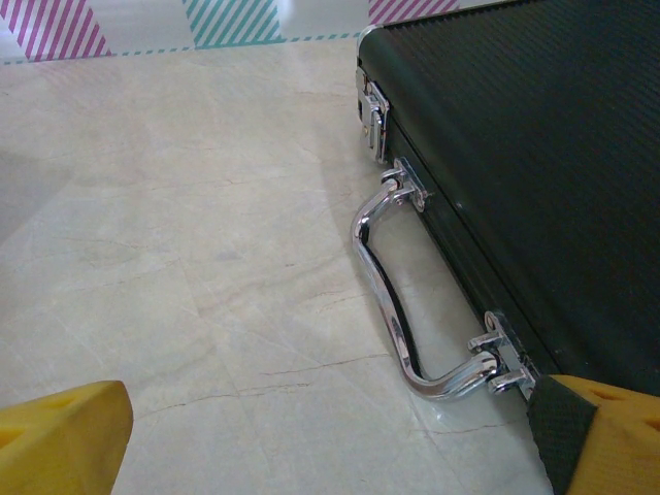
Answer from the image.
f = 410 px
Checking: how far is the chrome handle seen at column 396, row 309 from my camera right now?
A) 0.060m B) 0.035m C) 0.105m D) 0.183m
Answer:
D
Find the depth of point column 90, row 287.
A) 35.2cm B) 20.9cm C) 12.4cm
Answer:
B
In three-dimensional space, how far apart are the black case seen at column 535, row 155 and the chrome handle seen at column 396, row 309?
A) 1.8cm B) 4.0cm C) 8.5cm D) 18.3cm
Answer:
C
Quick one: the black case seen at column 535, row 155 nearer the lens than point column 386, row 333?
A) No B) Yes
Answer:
B
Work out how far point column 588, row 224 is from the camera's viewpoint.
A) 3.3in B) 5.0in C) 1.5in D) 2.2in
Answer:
B
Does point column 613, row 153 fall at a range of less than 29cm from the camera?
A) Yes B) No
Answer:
A
